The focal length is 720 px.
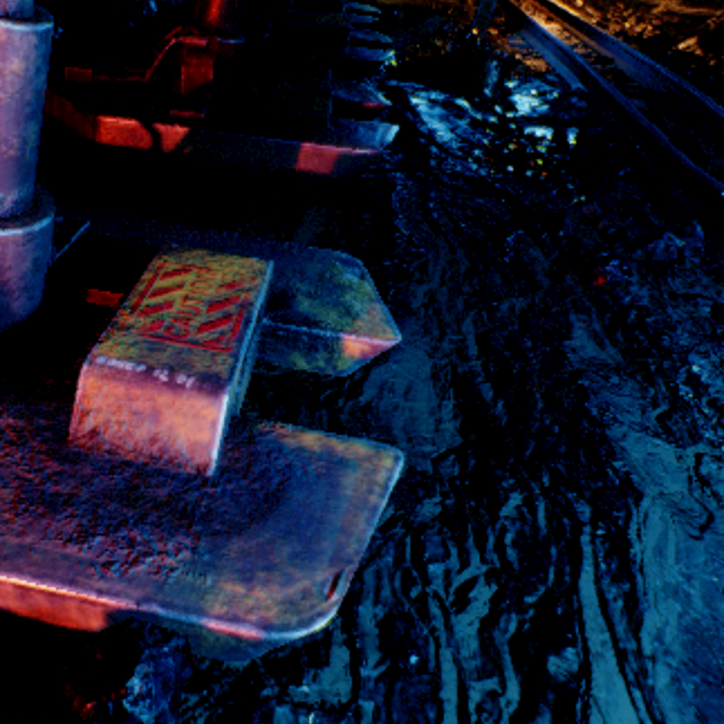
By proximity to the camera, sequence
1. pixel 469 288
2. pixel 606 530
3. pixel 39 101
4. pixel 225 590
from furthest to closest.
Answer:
pixel 469 288, pixel 606 530, pixel 39 101, pixel 225 590

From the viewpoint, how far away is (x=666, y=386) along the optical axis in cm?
266

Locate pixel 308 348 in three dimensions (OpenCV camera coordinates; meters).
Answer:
(-0.18, -0.04, 2.20)

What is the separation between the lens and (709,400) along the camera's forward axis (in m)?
2.63

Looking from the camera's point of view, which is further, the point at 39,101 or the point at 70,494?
the point at 39,101

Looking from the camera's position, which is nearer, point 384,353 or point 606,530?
point 606,530

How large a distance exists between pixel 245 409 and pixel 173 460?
0.47m

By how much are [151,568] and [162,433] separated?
0.34 metres

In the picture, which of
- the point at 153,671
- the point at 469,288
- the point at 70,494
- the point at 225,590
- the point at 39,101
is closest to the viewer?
the point at 153,671

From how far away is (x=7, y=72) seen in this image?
4.79 feet

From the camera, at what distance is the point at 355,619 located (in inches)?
57.7

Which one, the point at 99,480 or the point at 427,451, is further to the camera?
the point at 427,451

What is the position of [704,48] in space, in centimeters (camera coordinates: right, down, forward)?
(461, -434, 1112)

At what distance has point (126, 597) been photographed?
123cm

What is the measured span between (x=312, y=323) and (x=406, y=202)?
179 cm

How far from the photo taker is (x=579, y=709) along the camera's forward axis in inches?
56.0

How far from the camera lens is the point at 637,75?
8.48 m

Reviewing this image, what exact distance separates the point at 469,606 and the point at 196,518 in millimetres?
611

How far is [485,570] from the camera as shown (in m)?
1.68

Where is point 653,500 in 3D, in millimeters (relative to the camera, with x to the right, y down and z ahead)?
(736, 369, 2046)

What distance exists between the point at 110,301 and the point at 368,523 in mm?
1123

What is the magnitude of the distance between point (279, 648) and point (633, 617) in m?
0.79

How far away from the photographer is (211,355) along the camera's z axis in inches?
65.6
